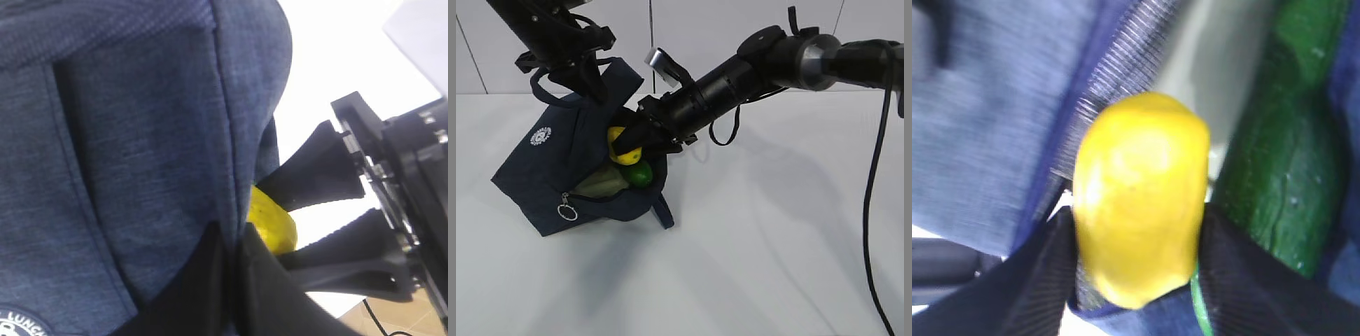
In the gripper's frame, where vertically is the lemon at (1140, 199) compared with the gripper's line of pointing? (Unit: metres)
0.018 m up
For the lemon at (1140, 199), what's the left/right correction for the gripper? (Unit: metres)
0.002 m right
The lemon at (1140, 199) — depth? (Unit: metres)
0.104 m
